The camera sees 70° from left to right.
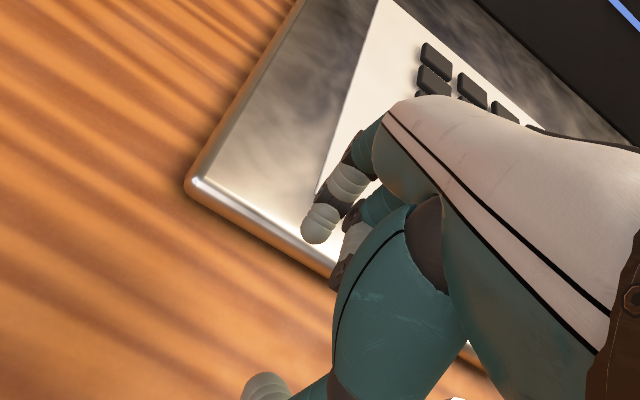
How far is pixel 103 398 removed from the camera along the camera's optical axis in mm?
184

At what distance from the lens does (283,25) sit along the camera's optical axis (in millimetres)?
367

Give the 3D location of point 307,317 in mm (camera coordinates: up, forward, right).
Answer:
(-67, 258, -7)

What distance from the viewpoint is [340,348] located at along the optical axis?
0.338ft

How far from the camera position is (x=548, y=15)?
26.80 inches

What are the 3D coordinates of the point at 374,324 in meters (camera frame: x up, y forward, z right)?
(-0.025, 0.093, 0.011)

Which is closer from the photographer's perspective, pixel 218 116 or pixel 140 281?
pixel 140 281

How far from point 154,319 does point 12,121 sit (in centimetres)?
11.7

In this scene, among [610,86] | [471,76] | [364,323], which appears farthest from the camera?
[610,86]

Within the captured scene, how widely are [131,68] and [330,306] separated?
0.612 feet

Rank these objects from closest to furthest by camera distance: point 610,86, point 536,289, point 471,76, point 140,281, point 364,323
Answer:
point 536,289
point 364,323
point 140,281
point 471,76
point 610,86

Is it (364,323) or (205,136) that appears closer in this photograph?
(364,323)

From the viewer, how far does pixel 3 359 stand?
0.564 ft

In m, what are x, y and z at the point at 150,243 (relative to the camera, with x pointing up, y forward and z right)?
(-0.022, 0.227, -0.084)

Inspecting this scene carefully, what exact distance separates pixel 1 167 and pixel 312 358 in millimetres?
177

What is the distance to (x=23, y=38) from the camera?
0.802ft

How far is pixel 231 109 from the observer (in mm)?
286

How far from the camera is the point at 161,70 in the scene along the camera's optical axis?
0.289 meters

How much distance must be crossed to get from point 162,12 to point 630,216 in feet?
1.065

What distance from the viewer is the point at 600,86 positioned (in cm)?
73.3

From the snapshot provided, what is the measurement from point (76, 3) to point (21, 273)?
17.5 centimetres

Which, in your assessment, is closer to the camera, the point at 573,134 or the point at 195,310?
the point at 195,310

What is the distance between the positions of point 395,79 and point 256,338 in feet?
0.899
